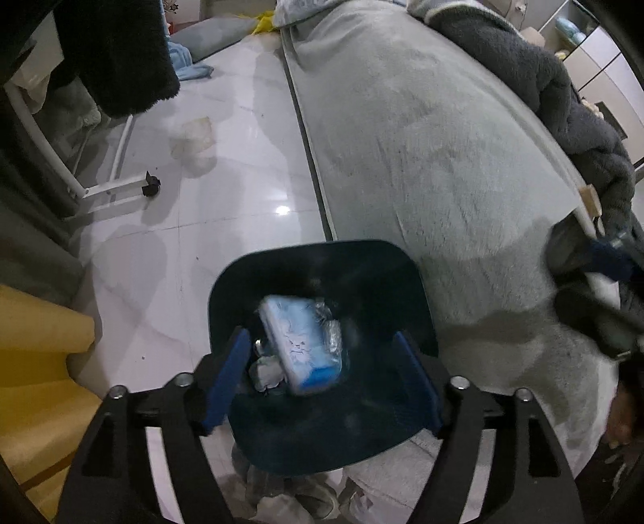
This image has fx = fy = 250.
Query: What is the true 3D distance from the spot at (x=223, y=265) to the spot at (x=408, y=111)?
Result: 43.5cm or so.
Query: Locate the bin and estimate the distance from the camera (centimeters). Not visible? Then just say "missing".
Result: (x=407, y=290), 27.8cm
Query: How far does the spot at (x=428, y=177) lie from the point of view of this shot?
Result: The spot at (x=428, y=177) sits about 21.8cm away.
